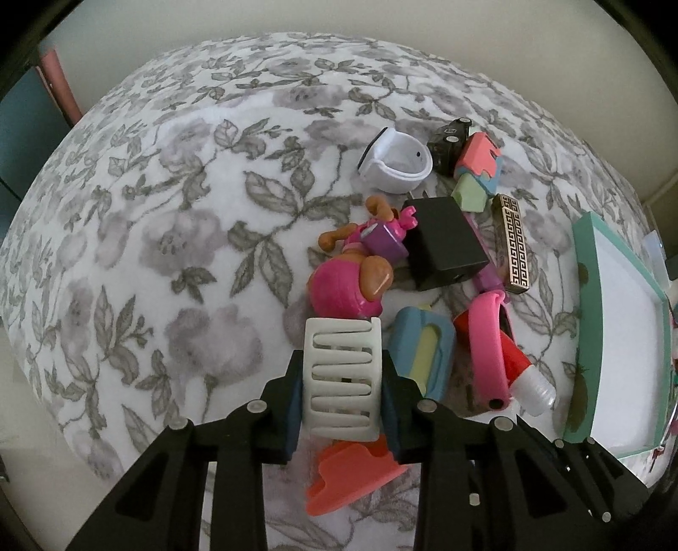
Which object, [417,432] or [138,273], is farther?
[138,273]

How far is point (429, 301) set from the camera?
0.513 ft

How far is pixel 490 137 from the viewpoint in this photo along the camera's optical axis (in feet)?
0.700

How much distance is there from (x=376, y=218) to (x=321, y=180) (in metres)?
0.068

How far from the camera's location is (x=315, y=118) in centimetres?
20.7

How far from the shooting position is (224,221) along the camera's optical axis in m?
0.168

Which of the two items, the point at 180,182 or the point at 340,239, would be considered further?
the point at 180,182

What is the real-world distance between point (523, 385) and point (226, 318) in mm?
166

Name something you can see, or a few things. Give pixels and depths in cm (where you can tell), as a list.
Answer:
- floral bedspread [169,211]: 17.0 cm
- pink toy dog [351,279]: 12.1 cm
- white ring-shaped cuff [398,161]
- black toy car [448,141]: 16.3 cm

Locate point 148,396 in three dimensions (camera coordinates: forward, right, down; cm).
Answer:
(12.7, -12.4, 6.9)

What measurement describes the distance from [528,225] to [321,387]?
0.219m

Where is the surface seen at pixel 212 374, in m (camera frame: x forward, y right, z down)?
(0.136, -0.074, 0.049)

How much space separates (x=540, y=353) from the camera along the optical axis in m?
0.148

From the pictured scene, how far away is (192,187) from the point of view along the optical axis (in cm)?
17.8

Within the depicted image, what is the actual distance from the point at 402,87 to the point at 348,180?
188 millimetres

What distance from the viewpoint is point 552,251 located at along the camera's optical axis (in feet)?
0.578

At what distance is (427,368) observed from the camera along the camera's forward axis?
0.128m

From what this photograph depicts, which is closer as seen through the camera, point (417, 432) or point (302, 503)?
point (417, 432)
